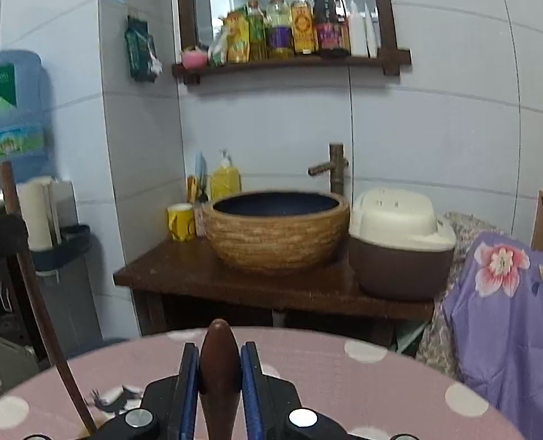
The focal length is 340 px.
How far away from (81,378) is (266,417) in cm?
49.6

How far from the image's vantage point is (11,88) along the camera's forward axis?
2.132 ft

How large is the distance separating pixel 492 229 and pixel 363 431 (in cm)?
82.1

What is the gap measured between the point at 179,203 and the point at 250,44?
0.60 meters

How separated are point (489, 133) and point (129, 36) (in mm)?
1146

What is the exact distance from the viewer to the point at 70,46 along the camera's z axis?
2.491ft

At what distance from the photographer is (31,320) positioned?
726 mm

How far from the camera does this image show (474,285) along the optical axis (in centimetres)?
62.8

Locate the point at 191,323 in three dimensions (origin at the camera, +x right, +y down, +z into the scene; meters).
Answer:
(-0.231, 0.304, 0.948)

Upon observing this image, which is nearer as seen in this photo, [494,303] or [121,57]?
[494,303]

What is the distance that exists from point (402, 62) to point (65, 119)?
3.305ft

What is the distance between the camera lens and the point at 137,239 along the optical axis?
0.96 metres

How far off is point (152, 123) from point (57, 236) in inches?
18.82

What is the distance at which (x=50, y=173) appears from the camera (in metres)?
0.86

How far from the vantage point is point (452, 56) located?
0.91 meters

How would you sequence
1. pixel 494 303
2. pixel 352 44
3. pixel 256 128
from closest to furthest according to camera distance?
pixel 494 303 → pixel 352 44 → pixel 256 128

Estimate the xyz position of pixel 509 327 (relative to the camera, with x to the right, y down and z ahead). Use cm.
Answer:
(50.2, 19.4, 55.4)

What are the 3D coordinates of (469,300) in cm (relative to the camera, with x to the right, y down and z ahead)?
(42.4, 15.1, 61.9)

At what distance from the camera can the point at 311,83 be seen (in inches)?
41.26

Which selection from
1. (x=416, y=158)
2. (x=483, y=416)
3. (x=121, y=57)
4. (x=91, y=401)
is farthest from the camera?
(x=416, y=158)

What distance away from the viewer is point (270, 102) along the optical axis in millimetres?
1096

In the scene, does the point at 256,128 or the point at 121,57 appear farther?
the point at 256,128

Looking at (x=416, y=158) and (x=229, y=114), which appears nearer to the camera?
(x=416, y=158)
